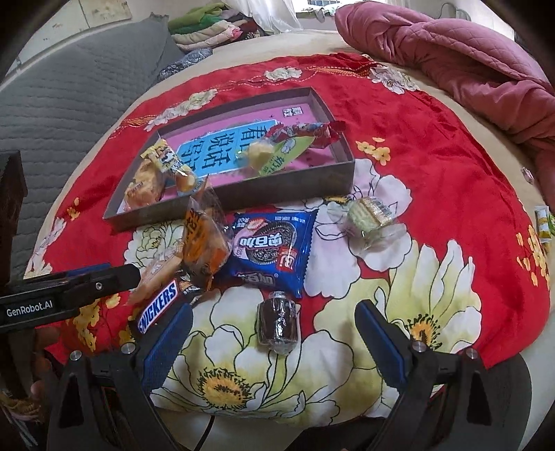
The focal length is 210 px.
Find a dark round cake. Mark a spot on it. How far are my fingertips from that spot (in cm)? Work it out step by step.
Where the fingertips would meet: pixel (276, 301), depth: about 12.9 cm
Dark round cake: pixel (277, 323), depth: about 12.6 cm
Forward = object depth - fingertip depth = 12.6 - 12.9 = -0.3 cm
Right of the fingertips: about 0.1 cm
Down from the fingertips: about 1.3 cm
Distance = sqrt(forward^2 + right^2 + down^2) = sqrt((-0.3)^2 + 0.1^2 + 1.3^2) = 1.3 cm
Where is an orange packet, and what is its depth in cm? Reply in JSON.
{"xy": [201, 239], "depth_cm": 15.9}
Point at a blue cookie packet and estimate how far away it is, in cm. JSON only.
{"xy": [273, 250], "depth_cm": 15.7}
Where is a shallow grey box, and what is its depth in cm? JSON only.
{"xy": [284, 180], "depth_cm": 18.2}
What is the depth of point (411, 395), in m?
0.04
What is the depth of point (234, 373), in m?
0.13
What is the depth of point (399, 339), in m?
0.07
